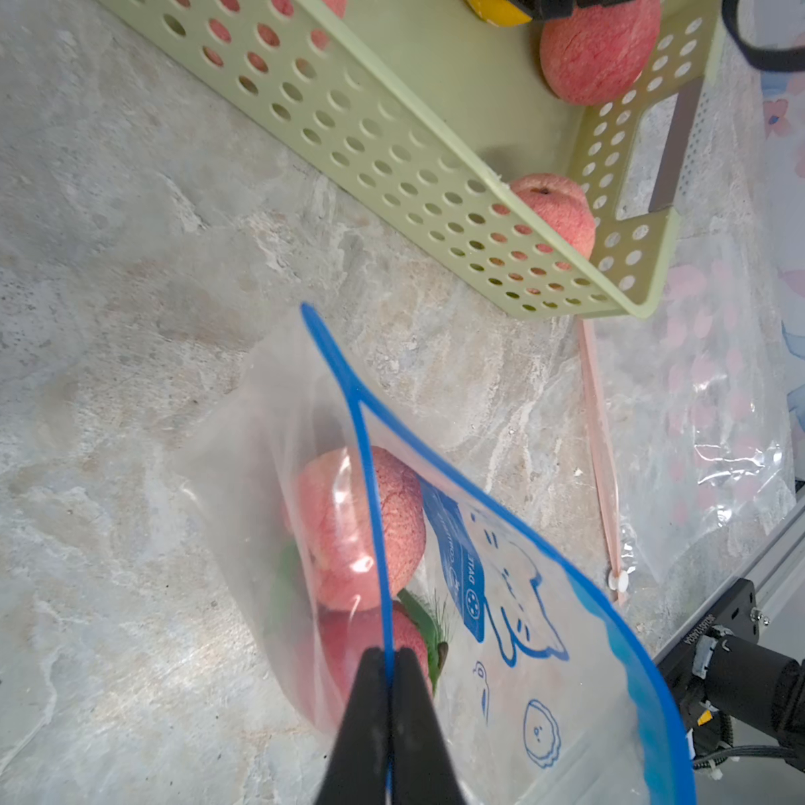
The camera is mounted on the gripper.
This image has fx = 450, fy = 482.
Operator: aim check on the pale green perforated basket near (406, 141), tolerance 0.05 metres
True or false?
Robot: false
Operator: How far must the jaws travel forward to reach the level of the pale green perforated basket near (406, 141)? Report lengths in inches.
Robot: 5.4 inches
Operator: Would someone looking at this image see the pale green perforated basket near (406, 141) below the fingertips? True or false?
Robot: false
